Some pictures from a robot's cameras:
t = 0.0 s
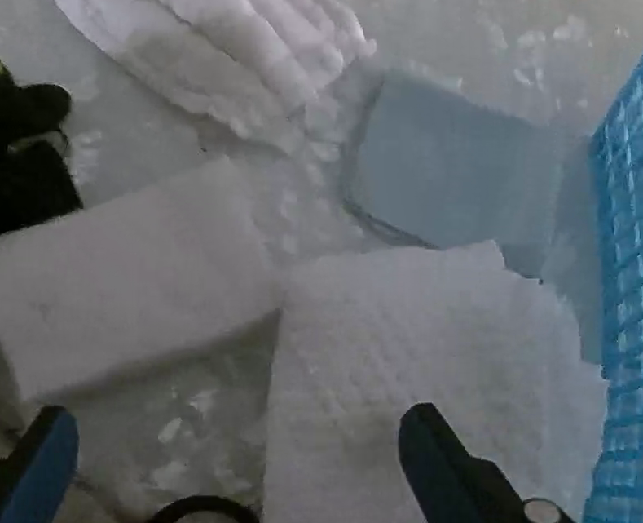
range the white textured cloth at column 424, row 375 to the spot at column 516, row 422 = 2.9 centimeters.
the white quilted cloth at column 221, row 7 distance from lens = 18.0 centimeters.
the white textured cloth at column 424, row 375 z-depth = 12.4 centimeters.
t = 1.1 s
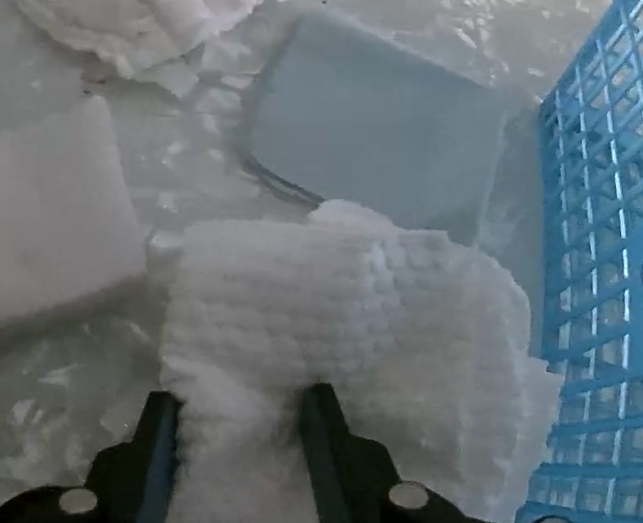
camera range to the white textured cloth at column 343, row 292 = 10.3 centimeters.
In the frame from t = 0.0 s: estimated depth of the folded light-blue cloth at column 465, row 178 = 18.6 centimeters.
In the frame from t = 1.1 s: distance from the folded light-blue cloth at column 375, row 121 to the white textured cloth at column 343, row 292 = 5.4 centimeters.
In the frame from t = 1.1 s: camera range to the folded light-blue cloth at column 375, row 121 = 13.2 centimeters.
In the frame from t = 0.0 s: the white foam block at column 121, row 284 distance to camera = 14.0 centimeters.
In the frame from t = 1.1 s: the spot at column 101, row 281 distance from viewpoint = 9.1 centimeters.
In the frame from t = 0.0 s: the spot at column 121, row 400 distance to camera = 14.5 centimeters.
